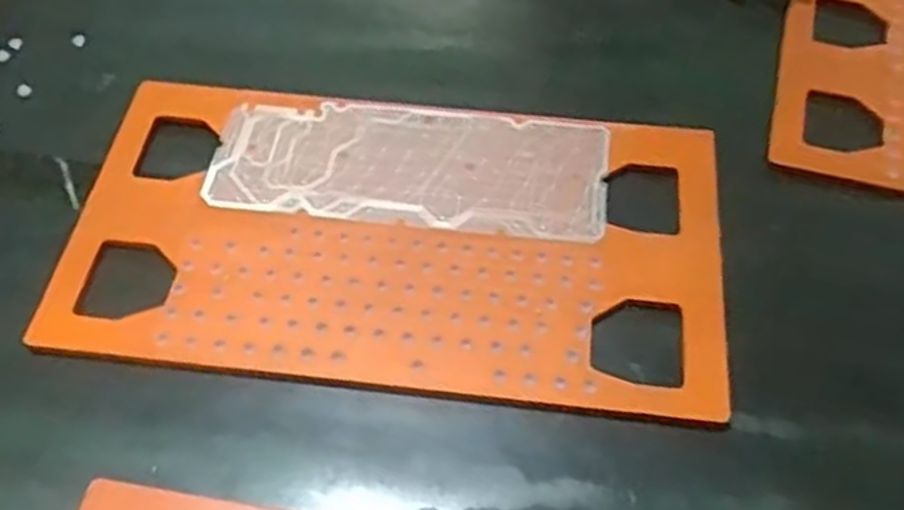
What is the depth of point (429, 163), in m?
0.653
